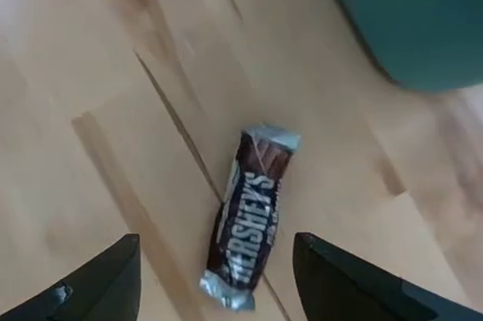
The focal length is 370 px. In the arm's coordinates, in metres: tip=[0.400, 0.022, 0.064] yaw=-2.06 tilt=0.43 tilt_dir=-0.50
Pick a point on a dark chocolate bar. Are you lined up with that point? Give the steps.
Dark chocolate bar: at (246, 225)
Going straight down, the gripper lands at: (215, 239)
Gap right in the picture ≈ 0.014 m
Gap up in the picture ≈ 0.006 m
Picture right, in the arm's axes = (cos(yaw), sin(yaw)) = (cos(-2.06), sin(-2.06)) = (-0.470, -0.883)
Picture up, in the arm's axes = (-sin(yaw), cos(yaw)) = (0.883, -0.470)
Move = gap right × picture right + gap up × picture up = 0.014 × (-0.470, -0.883) + 0.006 × (0.883, -0.470) = (-0.001, -0.015) m
Goal = tip + move = (0.400, 0.022) + (-0.001, -0.015) = (0.399, 0.007) m
Distance to move = √((-0.001)² + (-0.015)²) = 0.015 m
Lined up (within 0.02 m)? 0.015 < 0.02, so yes
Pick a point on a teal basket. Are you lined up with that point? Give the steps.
Teal basket: at (450, 39)
Going straight down, the gripper lands at: (215, 239)
Gap right in the picture ≈ 0.084 m
Gap up in the picture ≈ 0.076 m
Picture right, in the arm's axes = (cos(yaw), sin(yaw)) = (cos(-2.06), sin(-2.06)) = (-0.470, -0.883)
Picture up, in the arm's axes = (-sin(yaw), cos(yaw)) = (0.883, -0.470)
Move = gap right × picture right + gap up × picture up = 0.084 × (-0.470, -0.883) + 0.076 × (0.883, -0.470) = (0.028, -0.110) m
Goal = tip + move = (0.400, 0.022) + (0.028, -0.110) = (0.428, -0.088) m
Distance to move = √(0.028² + (-0.110)²) = 0.114 m
Lined up (within 0.02 m)? 0.114 ≥ 0.02, so no
